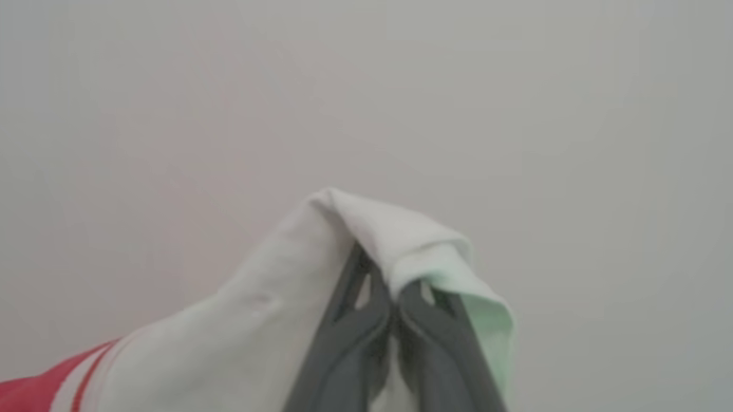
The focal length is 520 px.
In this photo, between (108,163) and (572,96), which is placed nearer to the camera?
(572,96)

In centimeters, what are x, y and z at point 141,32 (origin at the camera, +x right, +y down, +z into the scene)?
(-15.8, -12.1, 35.9)

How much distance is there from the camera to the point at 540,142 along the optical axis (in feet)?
1.07

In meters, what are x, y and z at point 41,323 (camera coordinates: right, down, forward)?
(-0.245, 0.088, 0.410)

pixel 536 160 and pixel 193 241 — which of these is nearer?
pixel 536 160

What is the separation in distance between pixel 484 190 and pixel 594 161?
7.0 centimetres

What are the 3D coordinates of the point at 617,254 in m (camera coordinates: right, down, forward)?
(0.157, 0.030, 0.326)

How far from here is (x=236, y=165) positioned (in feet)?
1.18

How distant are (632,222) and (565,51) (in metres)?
0.11

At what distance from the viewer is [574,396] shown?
0.34m

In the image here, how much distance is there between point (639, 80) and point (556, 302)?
0.487 ft

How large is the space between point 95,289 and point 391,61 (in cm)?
27.1

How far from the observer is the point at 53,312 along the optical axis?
0.41 meters

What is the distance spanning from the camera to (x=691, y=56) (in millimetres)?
304

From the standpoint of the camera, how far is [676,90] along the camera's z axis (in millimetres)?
308

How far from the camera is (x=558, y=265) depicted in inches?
13.11

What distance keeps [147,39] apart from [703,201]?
380mm

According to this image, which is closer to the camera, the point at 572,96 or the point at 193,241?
the point at 572,96

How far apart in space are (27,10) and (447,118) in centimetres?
31.4

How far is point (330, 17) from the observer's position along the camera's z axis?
1.106 feet

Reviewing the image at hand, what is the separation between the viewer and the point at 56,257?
39.7cm
